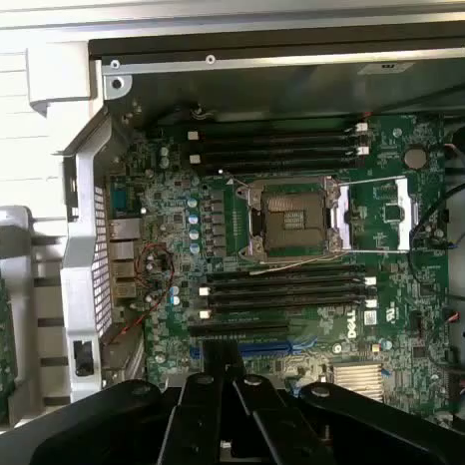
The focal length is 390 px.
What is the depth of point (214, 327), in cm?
36.1
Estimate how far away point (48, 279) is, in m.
0.380
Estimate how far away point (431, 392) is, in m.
0.369
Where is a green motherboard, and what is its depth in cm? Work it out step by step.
Position in the image: (365, 346)
Edges: (136, 271), (407, 267)
Size in pixels = √((407 - 136)² + (271 - 267)²) = 271 px
Physical size ≈ 25.2 cm
Depth = focal length · physical size / size in pixels = 390 · 25.2 / 271 = 36.3 cm
